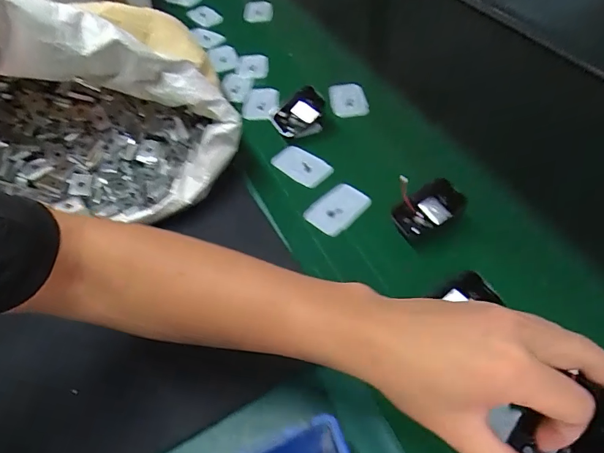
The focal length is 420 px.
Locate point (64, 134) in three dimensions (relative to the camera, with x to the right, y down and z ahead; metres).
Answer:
(-0.290, -0.112, 0.511)

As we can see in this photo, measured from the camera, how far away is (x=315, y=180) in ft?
1.64

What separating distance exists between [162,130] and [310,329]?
33.5 cm

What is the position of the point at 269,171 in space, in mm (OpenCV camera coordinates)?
(-40, -67, 513)

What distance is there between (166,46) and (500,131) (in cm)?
117.2

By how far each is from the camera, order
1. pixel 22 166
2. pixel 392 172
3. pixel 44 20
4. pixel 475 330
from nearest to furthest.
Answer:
pixel 475 330 → pixel 44 20 → pixel 22 166 → pixel 392 172

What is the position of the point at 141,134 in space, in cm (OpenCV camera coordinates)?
(-19.0, -10.8, 49.6)

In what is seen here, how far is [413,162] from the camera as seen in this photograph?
0.64 metres

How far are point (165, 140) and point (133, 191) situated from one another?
0.07 m

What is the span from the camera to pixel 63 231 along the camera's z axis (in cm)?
27.7

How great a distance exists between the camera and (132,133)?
0.50 meters

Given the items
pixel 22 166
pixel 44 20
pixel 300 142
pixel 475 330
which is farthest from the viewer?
pixel 300 142

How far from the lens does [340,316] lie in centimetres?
24.9

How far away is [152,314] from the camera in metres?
0.28

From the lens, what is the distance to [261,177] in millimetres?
500

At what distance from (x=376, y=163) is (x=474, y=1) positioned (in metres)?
0.54

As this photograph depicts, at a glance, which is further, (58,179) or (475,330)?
(58,179)

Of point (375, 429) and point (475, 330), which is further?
point (375, 429)

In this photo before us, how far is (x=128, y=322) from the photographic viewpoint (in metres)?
0.29

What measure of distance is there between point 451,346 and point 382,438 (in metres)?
0.14

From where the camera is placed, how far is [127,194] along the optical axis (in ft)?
1.52

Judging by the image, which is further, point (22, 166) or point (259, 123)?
point (259, 123)

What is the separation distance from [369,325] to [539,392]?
0.09 meters
